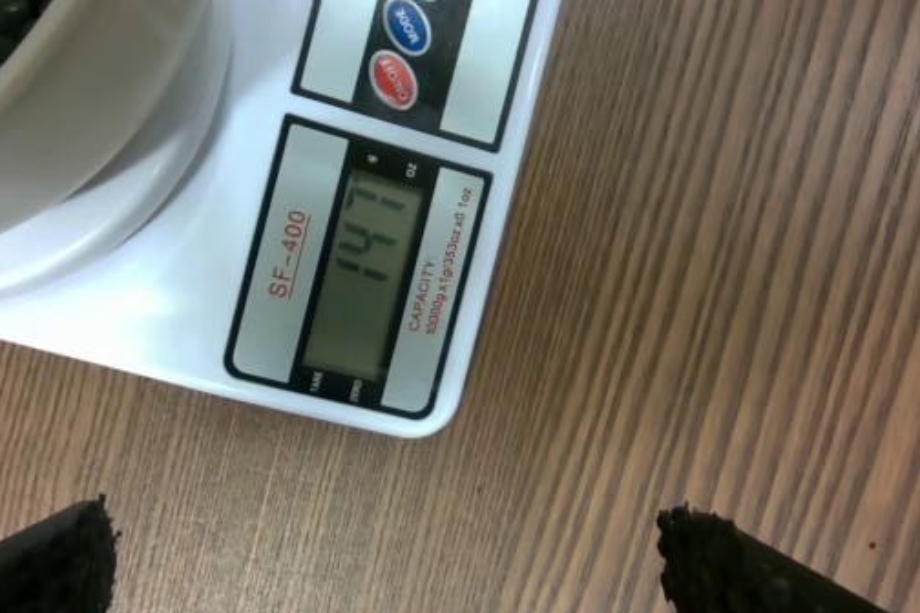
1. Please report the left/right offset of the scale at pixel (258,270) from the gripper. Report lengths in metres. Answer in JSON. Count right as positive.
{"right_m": -0.036}
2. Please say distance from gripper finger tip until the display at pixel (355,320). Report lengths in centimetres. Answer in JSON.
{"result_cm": 7.0}
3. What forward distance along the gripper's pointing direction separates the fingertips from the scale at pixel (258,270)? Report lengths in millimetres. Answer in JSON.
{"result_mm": 71}
